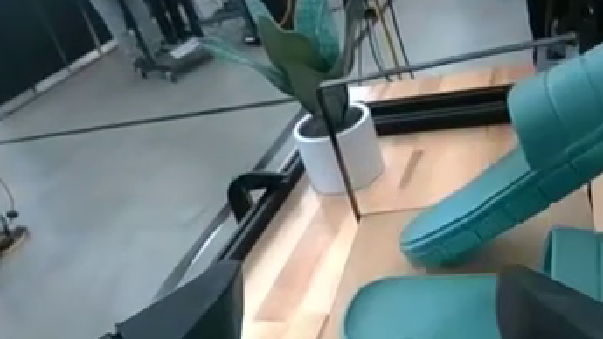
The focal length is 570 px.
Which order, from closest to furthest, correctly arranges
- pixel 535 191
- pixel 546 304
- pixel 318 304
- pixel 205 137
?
pixel 546 304 → pixel 535 191 → pixel 318 304 → pixel 205 137

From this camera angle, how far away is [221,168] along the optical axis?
2.93m

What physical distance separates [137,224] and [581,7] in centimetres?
240.2

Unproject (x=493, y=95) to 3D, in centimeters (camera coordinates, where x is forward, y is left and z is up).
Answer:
(74.2, -25.4, 9.8)

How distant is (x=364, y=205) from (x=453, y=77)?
319 millimetres

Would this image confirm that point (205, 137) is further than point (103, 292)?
Yes

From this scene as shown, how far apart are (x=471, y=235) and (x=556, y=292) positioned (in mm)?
341

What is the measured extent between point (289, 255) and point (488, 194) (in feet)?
0.86

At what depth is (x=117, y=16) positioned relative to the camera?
15.106 feet

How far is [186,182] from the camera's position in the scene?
2.91 meters

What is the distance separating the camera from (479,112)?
0.71 meters

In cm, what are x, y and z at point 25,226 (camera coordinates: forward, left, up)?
(308.4, 148.8, -30.8)

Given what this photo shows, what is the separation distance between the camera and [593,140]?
0.34 m

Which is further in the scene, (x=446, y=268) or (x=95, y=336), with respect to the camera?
(x=95, y=336)

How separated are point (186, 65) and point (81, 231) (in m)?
2.17

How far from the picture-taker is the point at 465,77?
0.84m

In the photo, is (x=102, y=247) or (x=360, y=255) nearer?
(x=360, y=255)

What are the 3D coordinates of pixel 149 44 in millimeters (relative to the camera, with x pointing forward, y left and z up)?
(4689, 1236, 1016)

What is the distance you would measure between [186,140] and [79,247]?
958mm

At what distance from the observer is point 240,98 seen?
3.69 meters

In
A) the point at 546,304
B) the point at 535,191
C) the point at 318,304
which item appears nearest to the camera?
the point at 546,304

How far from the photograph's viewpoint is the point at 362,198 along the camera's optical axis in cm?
65.5

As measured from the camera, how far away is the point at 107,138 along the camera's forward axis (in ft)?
12.71
